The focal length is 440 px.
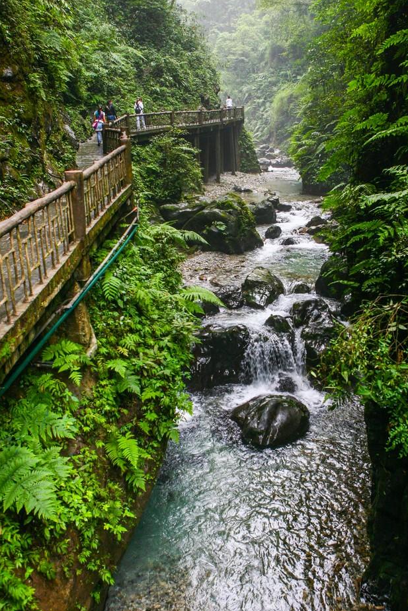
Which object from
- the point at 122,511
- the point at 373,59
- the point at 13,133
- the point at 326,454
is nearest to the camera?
the point at 122,511

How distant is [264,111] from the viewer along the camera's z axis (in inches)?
2092

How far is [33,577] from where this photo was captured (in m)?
4.44

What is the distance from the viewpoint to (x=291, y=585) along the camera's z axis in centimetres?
603

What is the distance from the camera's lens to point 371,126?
5.76 m

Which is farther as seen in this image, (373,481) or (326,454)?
(326,454)

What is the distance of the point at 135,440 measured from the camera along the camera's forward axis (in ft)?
20.7

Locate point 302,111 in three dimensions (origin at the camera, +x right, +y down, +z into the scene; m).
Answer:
(5.63, -11.09, 24.72)

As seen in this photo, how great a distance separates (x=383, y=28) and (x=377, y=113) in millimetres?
1897

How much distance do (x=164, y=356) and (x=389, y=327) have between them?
4200mm

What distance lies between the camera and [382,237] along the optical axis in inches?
158

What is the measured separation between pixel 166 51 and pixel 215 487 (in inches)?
1245

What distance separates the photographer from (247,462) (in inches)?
327

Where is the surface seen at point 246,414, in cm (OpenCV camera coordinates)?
(89, 226, 920)

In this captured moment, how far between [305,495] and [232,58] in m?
63.6

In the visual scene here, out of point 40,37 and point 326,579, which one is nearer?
point 326,579

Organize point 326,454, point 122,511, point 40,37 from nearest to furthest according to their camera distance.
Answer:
point 122,511 → point 326,454 → point 40,37

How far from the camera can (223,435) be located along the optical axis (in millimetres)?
9076

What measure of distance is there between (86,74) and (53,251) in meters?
16.9

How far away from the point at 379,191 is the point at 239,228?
11.9 meters

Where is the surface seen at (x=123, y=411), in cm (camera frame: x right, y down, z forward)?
(-116, 155, 659)

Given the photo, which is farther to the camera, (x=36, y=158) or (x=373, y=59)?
(x=36, y=158)

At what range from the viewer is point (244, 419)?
9.14 m
